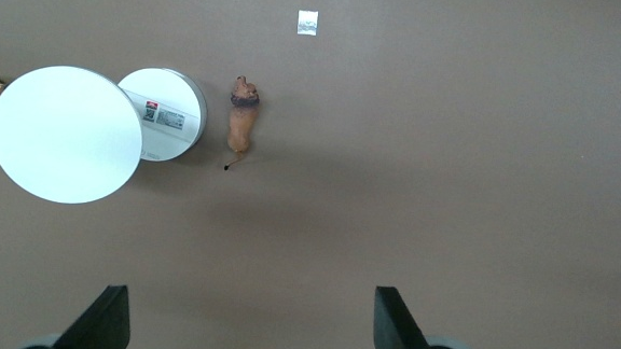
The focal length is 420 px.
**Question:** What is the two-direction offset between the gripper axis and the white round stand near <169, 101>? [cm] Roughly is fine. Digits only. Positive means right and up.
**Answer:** (-13, 8)

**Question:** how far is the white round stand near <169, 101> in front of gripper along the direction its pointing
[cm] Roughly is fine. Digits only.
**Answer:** 36

